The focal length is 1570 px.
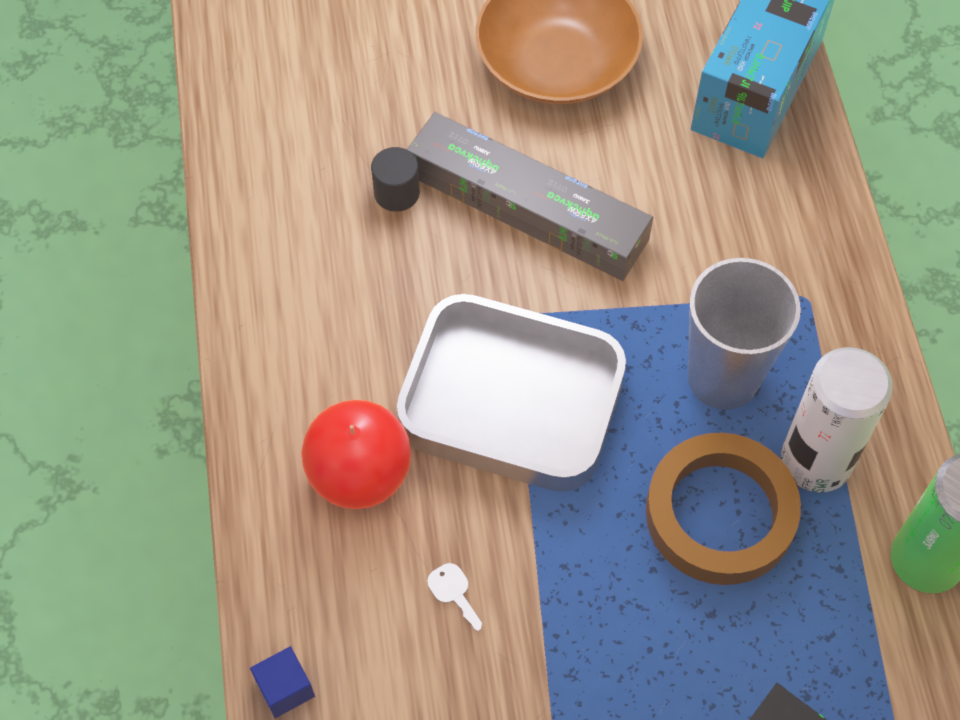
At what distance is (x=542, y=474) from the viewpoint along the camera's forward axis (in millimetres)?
1132

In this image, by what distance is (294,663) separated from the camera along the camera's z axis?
106.2cm

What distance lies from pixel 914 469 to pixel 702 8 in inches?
17.86

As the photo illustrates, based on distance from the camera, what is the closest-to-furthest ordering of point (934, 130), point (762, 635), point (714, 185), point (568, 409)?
point (762, 635), point (568, 409), point (714, 185), point (934, 130)

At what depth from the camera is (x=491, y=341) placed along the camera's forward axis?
1206 millimetres

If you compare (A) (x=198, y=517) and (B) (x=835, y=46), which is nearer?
(A) (x=198, y=517)

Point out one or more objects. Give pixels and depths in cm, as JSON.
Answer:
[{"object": "cylinder", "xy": [395, 179], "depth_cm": 123.4}, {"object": "can", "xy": [836, 418], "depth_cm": 104.2}]

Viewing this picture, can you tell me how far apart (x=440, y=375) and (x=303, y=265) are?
149 millimetres

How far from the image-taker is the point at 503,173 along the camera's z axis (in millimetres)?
1240

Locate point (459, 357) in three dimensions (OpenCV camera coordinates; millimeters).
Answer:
(-16, -2, 1199)

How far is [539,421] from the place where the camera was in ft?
3.853

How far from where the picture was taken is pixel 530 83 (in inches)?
52.00

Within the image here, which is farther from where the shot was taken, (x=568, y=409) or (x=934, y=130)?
(x=934, y=130)

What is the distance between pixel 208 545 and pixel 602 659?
2.594 feet

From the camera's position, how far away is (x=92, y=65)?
2094mm

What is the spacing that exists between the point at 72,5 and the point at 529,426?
125.5 centimetres

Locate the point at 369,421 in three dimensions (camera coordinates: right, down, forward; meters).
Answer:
(-0.077, 0.043, 1.102)

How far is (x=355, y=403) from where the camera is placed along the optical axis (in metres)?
1.117
